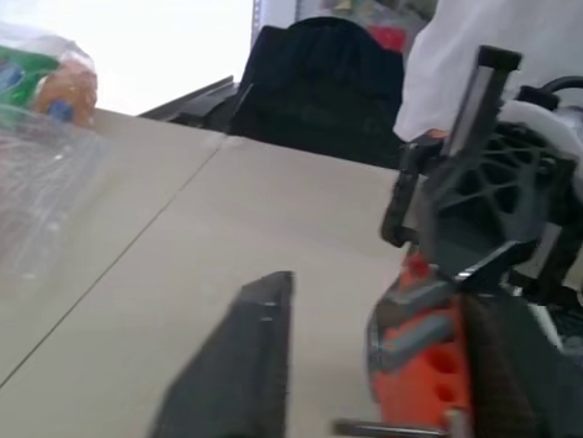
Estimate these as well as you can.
Q: what is distance of the surface at (452, 8) to the camera
[1] 52 centimeters [2] 155 centimeters [3] 108 centimeters [4] 75 centimeters
A: 4
Q: Work out how far the surface at (562, 227) is from the camera's viewpoint.
[1] 14 centimeters [2] 9 centimeters
A: 1
Q: What is the depth value of the surface at (451, 226)?
[1] 15 centimeters [2] 9 centimeters
A: 2
Q: Answer this for the image: the surface at (111, 286) closer to the camera than the surface at (163, 423)?
[1] Yes [2] No
A: 2
Q: Between the surface at (101, 181) and the surface at (47, 198), what's closest to the camera?
[1] the surface at (47, 198) [2] the surface at (101, 181)
A: 1
Q: distance from the surface at (451, 226) to the surface at (452, 8)?
[1] 39 centimeters [2] 77 centimeters
A: 2
